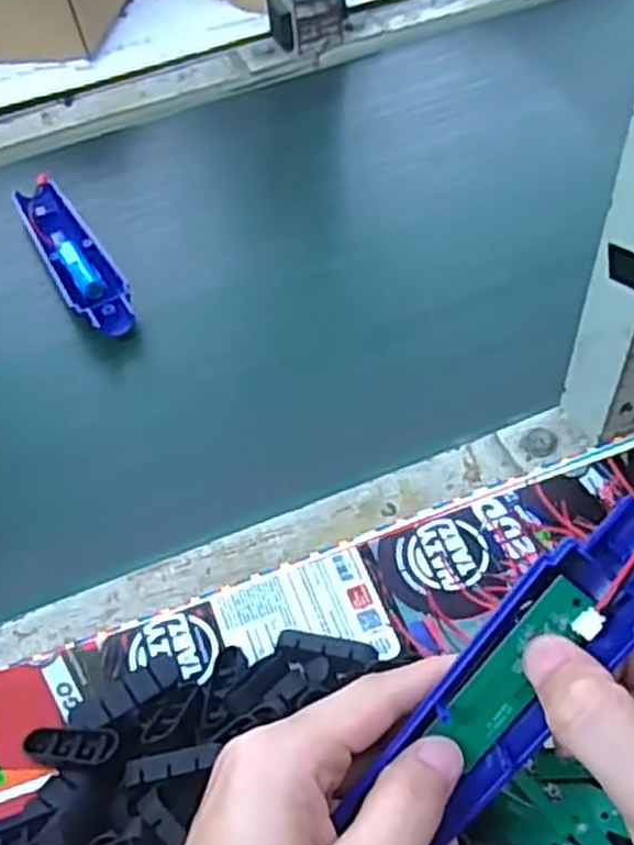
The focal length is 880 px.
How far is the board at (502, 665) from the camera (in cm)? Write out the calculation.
Edges: (585, 595), (453, 743)
Real size ~ 6.3 cm
Size in the image = sqrt((585 - 453)**2 + (743 - 595)**2) = 198 px
Depth = focal length * real size / size in the image = 880 * 6.3 / 198 = 28.0 cm
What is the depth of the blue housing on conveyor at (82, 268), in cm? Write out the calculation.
Edges: (36, 183), (127, 337)
Real size ~ 12.3 cm
Size in the image = sqrt((127 - 36)**2 + (337 - 183)**2) = 179 px
Depth = focal length * real size / size in the image = 880 * 12.3 / 179 = 60.5 cm
